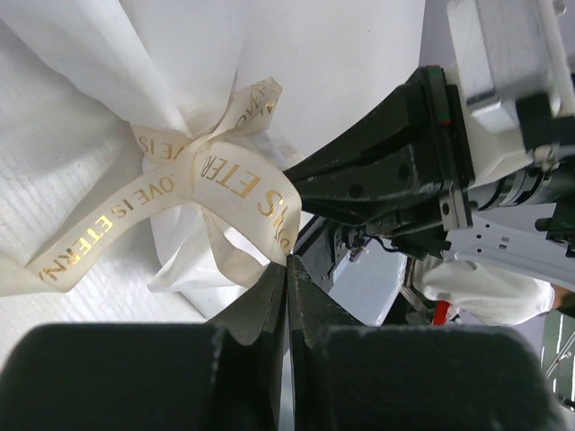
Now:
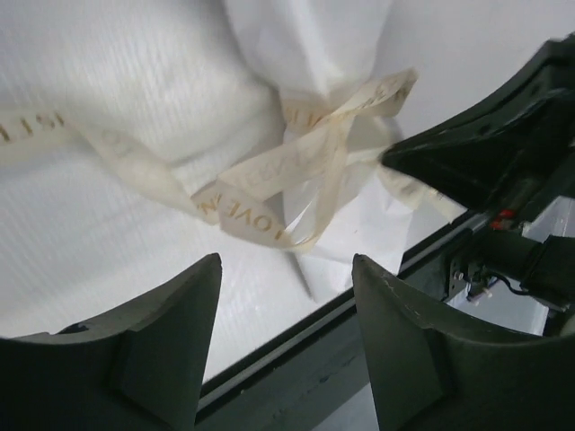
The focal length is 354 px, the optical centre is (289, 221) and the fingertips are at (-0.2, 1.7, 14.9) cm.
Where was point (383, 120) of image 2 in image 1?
[253, 138]
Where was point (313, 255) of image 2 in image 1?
[198, 288]
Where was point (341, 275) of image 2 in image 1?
[232, 294]
